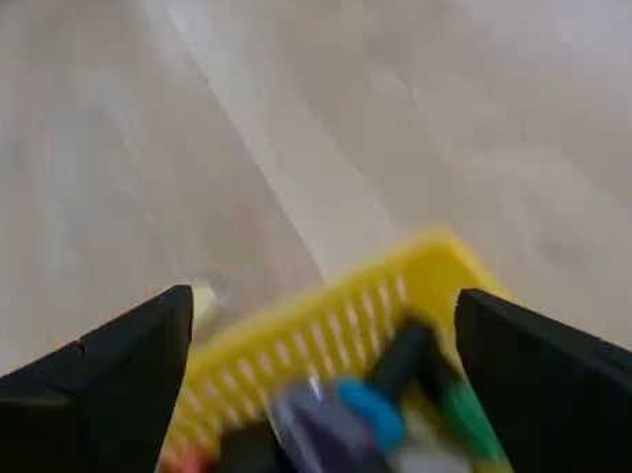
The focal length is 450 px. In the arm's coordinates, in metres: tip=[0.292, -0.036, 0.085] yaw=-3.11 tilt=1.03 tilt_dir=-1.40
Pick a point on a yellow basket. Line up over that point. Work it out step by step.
Yellow basket: at (302, 327)
Spot straight below the gripper: (346, 376)
Gap right in the picture ≈ -0.012 m
Gap up in the picture ≈ 0.012 m
Picture right, in the arm's axes = (cos(yaw), sin(yaw)) = (cos(-3.11), sin(-3.11)) = (-1.000, -0.032)
Picture up, in the arm's axes = (-sin(yaw), cos(yaw)) = (0.032, -1.000)
Move = gap right × picture right + gap up × picture up = -0.012 × (-1.000, -0.032) + 0.012 × (0.032, -1.000) = (0.012, -0.012) m
Target = tip + move = (0.292, -0.036) + (0.012, -0.012) = (0.304, -0.048) m
Distance to move = √(0.012² + (-0.012)²) = 0.017 m
Lined up to begin with (within 0.02 m)? 0.017 < 0.02, so yes
